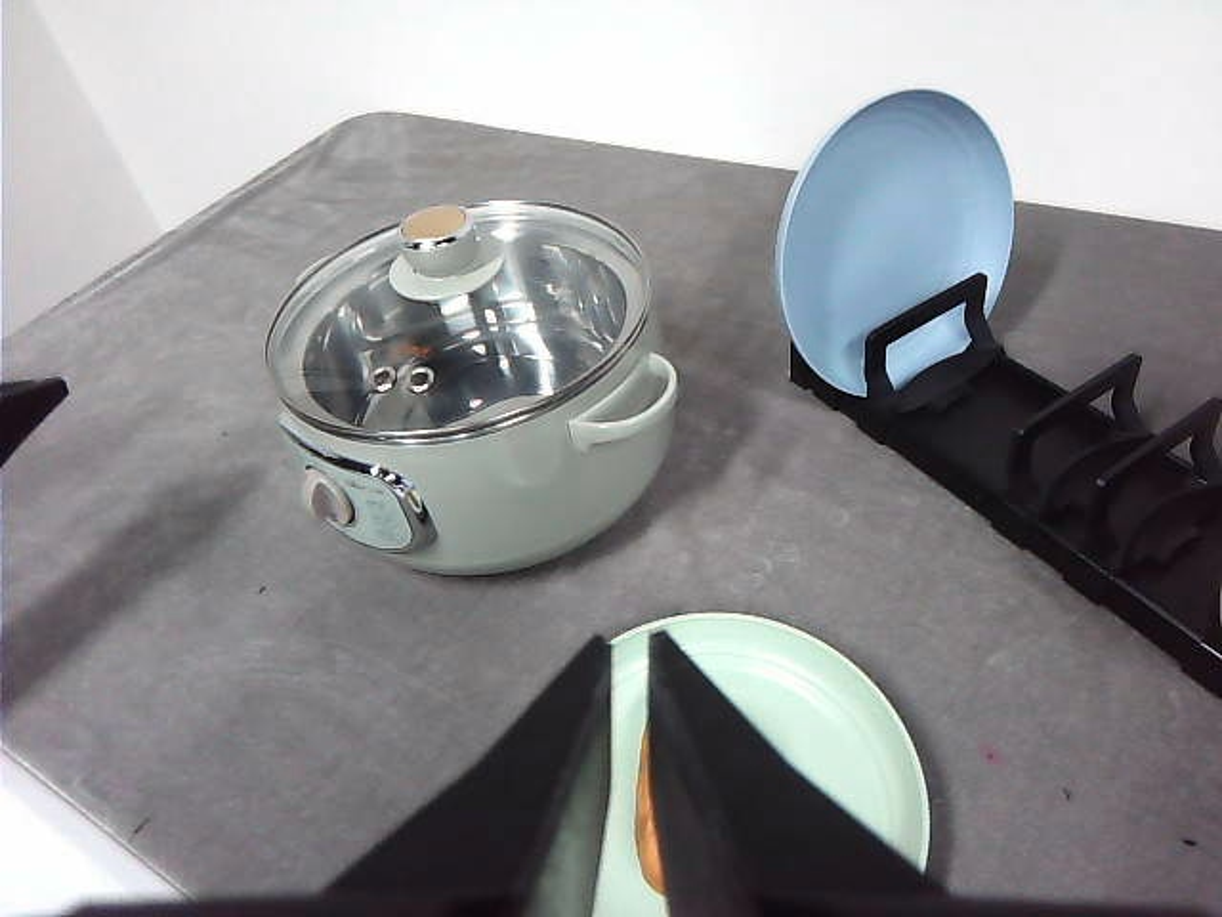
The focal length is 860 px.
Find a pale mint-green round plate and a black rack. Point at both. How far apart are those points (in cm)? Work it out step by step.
Pale mint-green round plate: pixel (829, 721), depth ≈ 45.4 cm
Black rack: pixel (1127, 533), depth ≈ 49.4 cm
Difference in the image plane ≈ 20.2 cm
Depth difference = 49.4 - 45.4 = 4.0 cm
Straight-line distance = √(difference in the image plane² + depth difference²) = √(20.2² + 4.0²) = 20.6 cm
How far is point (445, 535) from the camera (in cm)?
49.9
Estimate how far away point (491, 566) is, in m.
0.525
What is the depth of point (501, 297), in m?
0.578
